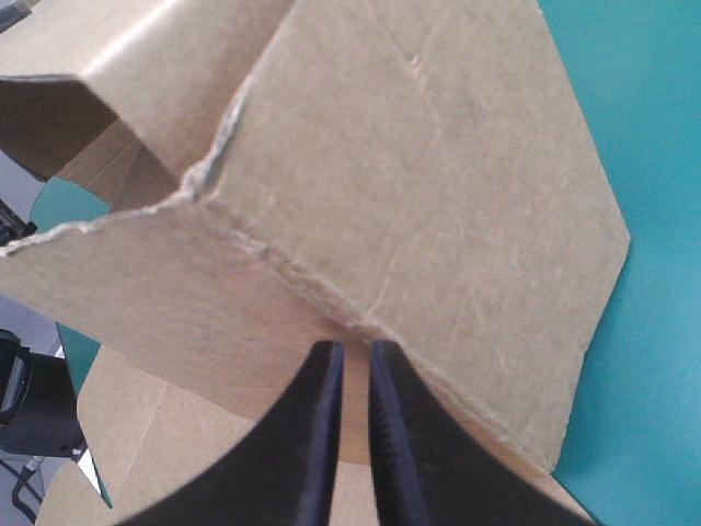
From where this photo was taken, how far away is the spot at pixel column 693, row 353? Approximately 202 mm.
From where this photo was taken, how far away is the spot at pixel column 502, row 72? Approximately 138 mm.
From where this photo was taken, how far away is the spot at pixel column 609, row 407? Approximately 213 mm.
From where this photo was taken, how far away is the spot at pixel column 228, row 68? Approximately 89 mm.
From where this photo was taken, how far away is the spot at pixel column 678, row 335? Approximately 207 mm.
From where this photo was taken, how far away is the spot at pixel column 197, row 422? Approximately 367 mm.
